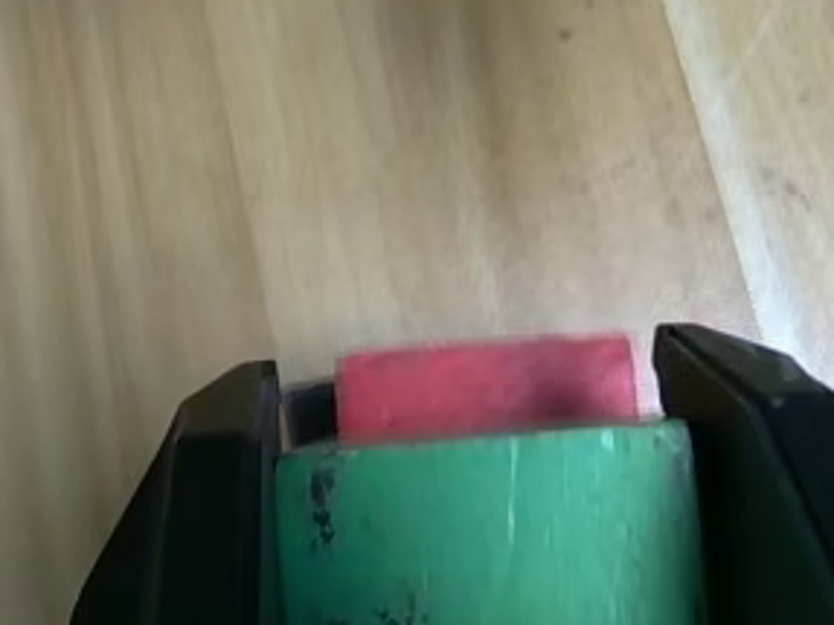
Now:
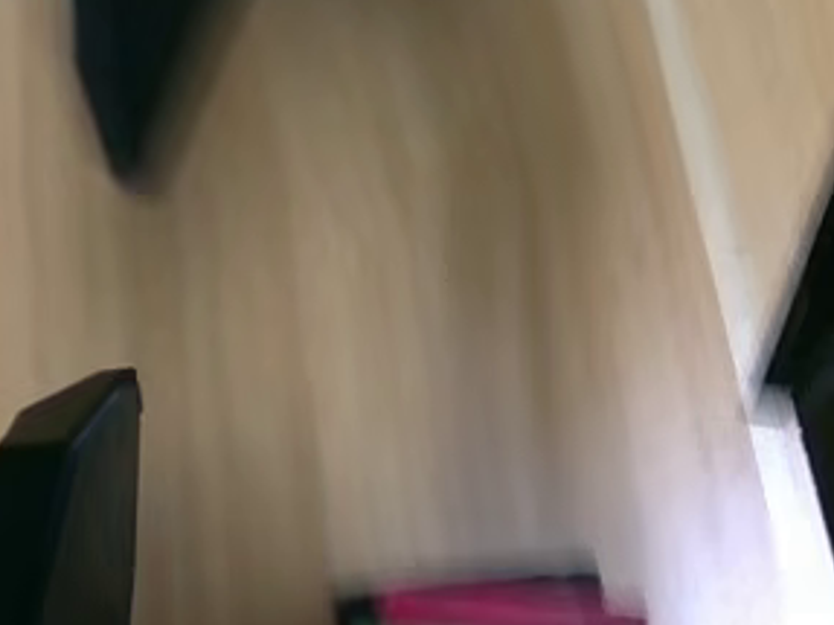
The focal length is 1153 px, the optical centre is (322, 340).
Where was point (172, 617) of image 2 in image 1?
[102, 431]
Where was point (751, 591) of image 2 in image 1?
hidden
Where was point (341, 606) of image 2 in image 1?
[291, 402]
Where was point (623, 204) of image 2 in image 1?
out of view
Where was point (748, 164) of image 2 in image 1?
out of view
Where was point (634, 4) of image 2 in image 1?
out of view
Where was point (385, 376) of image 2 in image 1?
[320, 149]
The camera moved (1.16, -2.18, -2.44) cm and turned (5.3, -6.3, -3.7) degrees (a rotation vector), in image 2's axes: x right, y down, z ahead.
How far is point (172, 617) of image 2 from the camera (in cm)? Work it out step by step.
In image 1: (102, 431)
Lens distortion: small
Corrected for the turn = (102, 431) rotated by (-5.3, 6.3, 3.7) degrees = (221, 527)
Parallax in y = 527 − 617 = -90 px
Pixels from centre = 527 − 340 = 187 px
Depth = (focal length × move down − pixels from centre × move ahead) ÷ parallax = (1153 × (-2.18) − 187 × (-2.44)) ÷ (-90) = (-2513.54 − (-456.28)) ÷ (-90) = -2057.26 ÷ (-90) = 22.9 cm
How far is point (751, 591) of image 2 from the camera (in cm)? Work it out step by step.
In image 1: hidden, so can't triangulate
Depth by eye ≈ 21.4 cm
